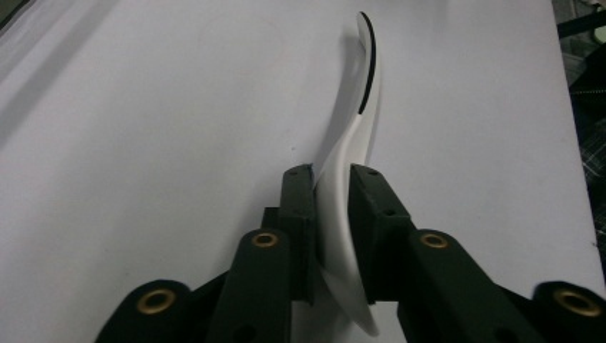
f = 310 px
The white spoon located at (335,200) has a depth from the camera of 85 mm.
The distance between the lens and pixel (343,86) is 143 mm.
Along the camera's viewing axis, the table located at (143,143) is 121 mm out.
